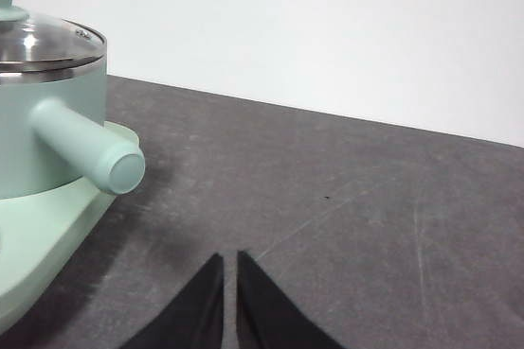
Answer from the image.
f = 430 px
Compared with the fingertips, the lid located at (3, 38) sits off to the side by 5.6 in left.
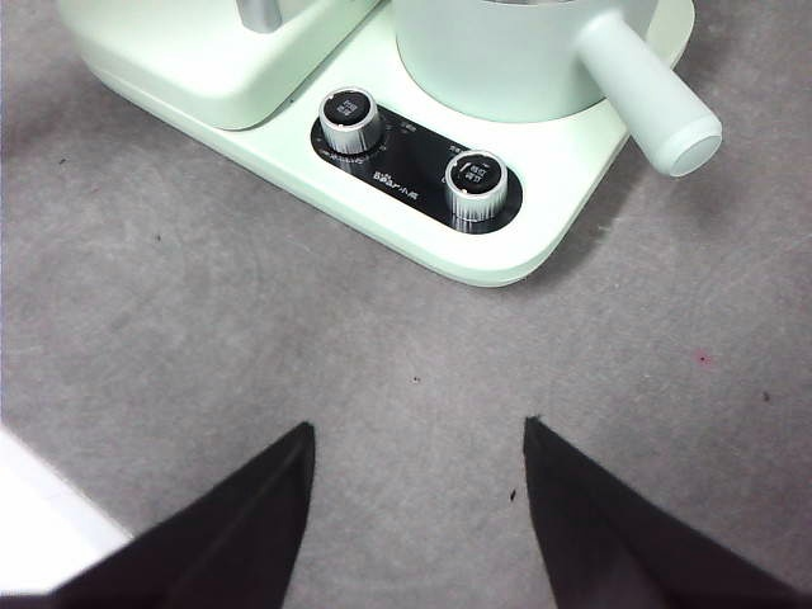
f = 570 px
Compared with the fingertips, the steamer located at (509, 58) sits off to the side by 1.9 in right.
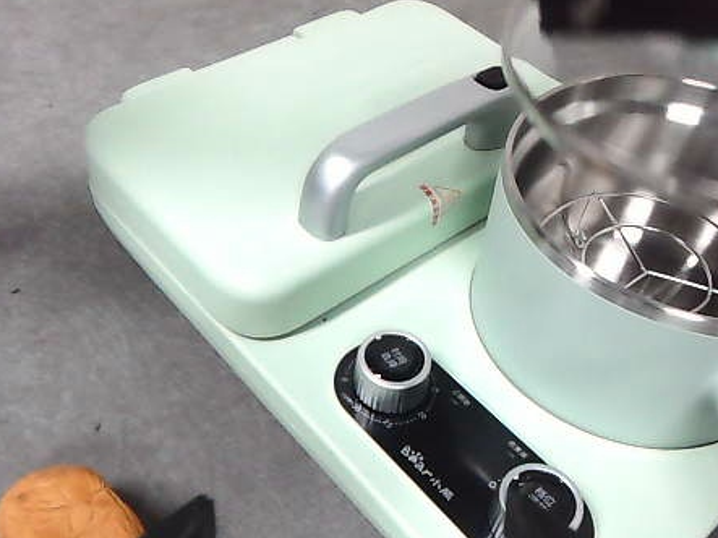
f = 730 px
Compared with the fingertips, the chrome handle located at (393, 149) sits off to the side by 0.6 in right.
